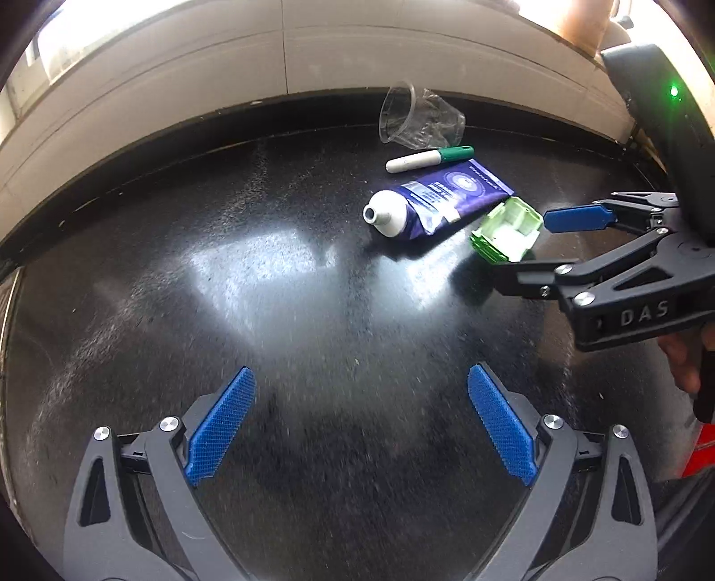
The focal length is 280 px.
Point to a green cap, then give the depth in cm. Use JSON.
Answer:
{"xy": [456, 154], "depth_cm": 21.9}

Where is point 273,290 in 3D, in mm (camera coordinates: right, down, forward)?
(-50, 0, 156)

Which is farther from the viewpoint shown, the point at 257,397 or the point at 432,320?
the point at 432,320

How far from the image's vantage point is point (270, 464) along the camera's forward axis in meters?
0.109

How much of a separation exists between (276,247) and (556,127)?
43.5 cm

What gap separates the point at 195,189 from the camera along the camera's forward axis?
201 mm

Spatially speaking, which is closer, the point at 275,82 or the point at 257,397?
the point at 257,397

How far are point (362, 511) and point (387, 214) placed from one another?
16.4 cm

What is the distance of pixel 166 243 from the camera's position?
171 mm

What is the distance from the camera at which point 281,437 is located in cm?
11.7

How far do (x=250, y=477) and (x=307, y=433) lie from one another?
0.040 meters

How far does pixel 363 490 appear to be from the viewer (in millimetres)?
106

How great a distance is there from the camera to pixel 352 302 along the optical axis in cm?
15.5

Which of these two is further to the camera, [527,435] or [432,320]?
[432,320]

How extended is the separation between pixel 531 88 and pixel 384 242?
1.077ft

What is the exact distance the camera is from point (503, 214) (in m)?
0.186

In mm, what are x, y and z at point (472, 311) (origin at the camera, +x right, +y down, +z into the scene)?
(69, 13, 156)

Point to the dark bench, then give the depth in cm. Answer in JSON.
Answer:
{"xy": [224, 313], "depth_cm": 14.7}

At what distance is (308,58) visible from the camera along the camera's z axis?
18.7 cm
